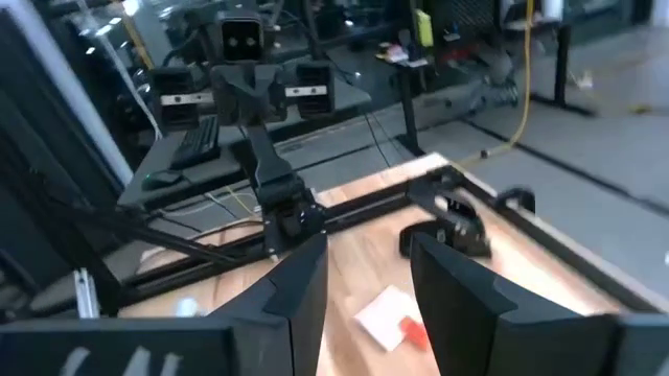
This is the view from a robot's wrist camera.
Q: Which is farther out, point (605, 272) or point (618, 38)?
[A] point (605, 272) [B] point (618, 38)
A: [B]
Q: So is point (448, 292) further from the camera than 40 mm, would you say?
[A] Yes [B] No
A: [A]
Q: Estimate the real-world distance between point (618, 38) and point (350, 23).
[A] 1787 mm [B] 3528 mm
A: [B]
Q: How distant is point (448, 292) from point (18, 185)?
[A] 658 mm [B] 1337 mm
A: [A]
Q: Need depth of point (350, 23) from the camera.
[A] 3347 mm [B] 14420 mm [C] 6947 mm [D] 1613 mm
A: [A]
